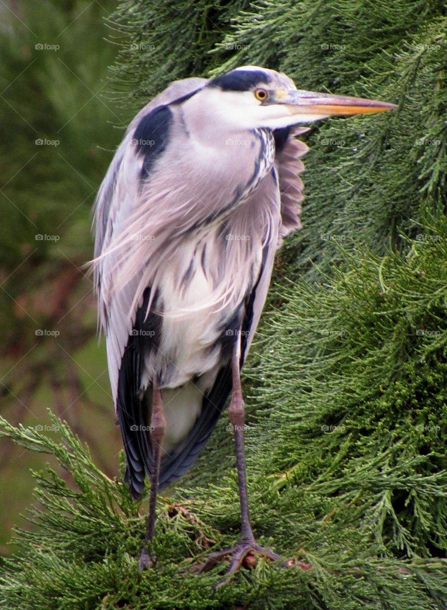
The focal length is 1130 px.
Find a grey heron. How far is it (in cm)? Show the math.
Pixel: (198, 263)
Opposite edges: (140, 567), (235, 69)
Span in the image = √((235 - 140)² + (567 - 69)²) = 507 px
Actual span ≈ 60.0 cm
Depth = focal length · actual span / span in the image = 1130 · 60.0 / 507 = 133.7 cm
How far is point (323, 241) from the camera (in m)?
1.553
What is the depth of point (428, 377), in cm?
124.5
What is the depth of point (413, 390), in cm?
126.0
